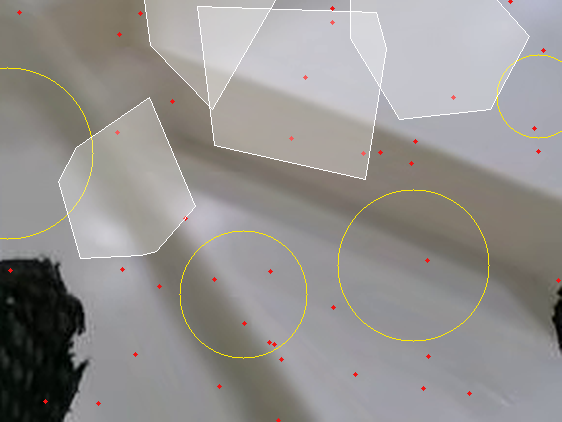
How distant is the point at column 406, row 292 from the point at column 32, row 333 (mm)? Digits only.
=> 126
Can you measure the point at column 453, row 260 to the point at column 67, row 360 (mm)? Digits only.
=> 126
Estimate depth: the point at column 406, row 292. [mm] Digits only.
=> 196
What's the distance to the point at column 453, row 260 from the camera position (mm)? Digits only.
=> 199
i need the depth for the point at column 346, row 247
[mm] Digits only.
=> 201
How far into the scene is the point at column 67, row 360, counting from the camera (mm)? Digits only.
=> 94
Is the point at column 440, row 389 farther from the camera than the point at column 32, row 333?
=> Yes
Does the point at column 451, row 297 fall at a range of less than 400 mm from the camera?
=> Yes
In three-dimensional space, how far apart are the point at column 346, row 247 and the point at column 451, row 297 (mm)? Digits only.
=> 29
